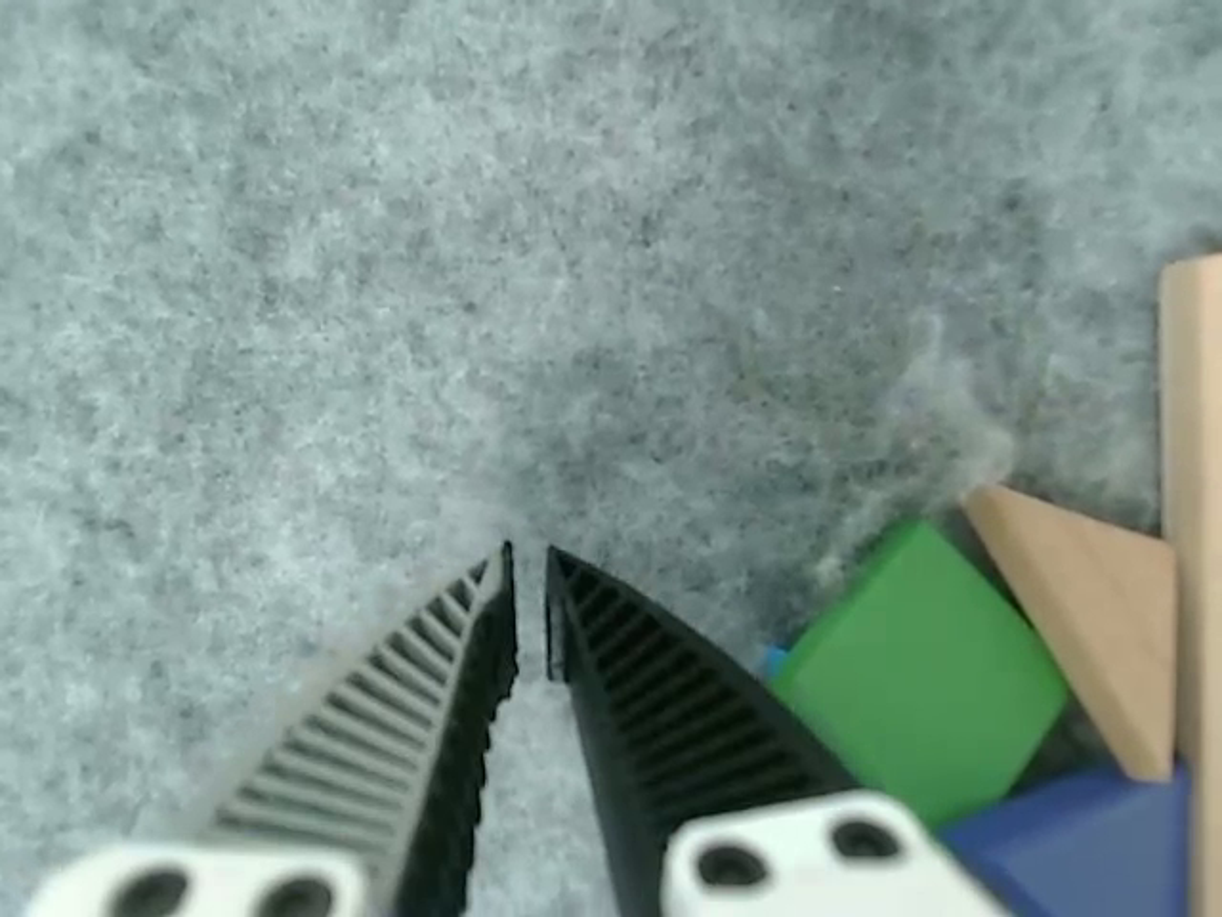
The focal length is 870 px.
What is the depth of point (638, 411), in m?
0.129
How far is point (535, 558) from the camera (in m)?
0.130
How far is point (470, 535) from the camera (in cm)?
13.0
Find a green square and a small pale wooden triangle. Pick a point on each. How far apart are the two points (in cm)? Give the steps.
Green square: pixel (923, 679), depth ~ 11.9 cm
Small pale wooden triangle: pixel (1093, 583), depth ~ 11.8 cm
Difference across the image ~ 2.6 cm
Depth difference = 11.9 - 11.8 = 0.1 cm
Distance = sqrt(difference across the image**2 + depth difference**2) = sqrt(2.6**2 + 0.1**2) = 2.6 cm
